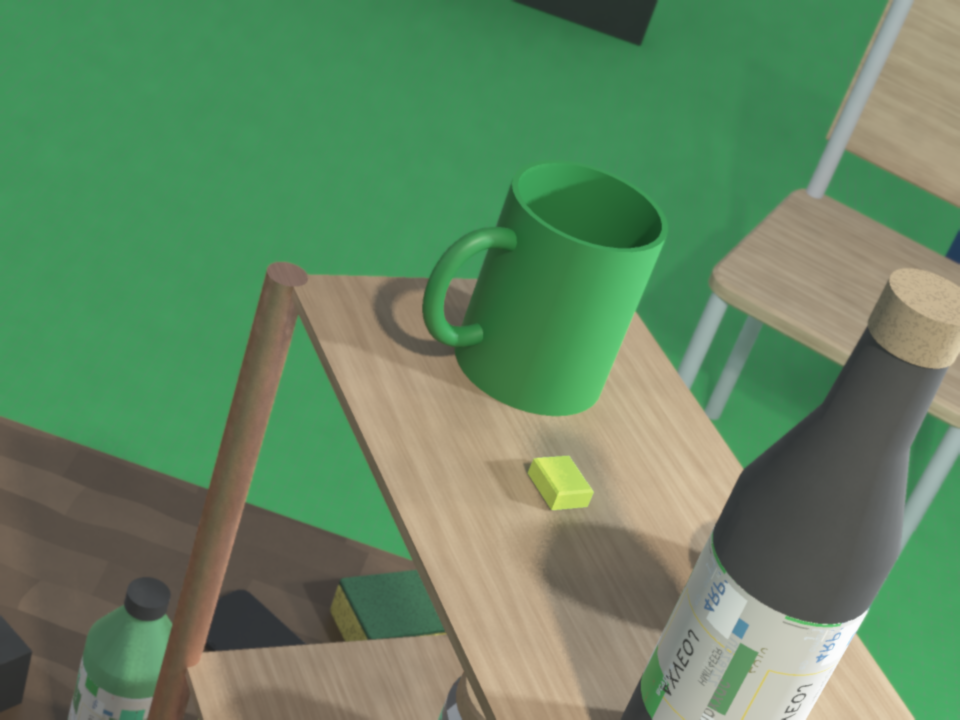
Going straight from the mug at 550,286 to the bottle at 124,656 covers 1.8 feet.
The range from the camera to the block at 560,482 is 2.6 feet.
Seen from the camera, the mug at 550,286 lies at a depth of 2.7 feet.
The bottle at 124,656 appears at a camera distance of 4.0 feet.
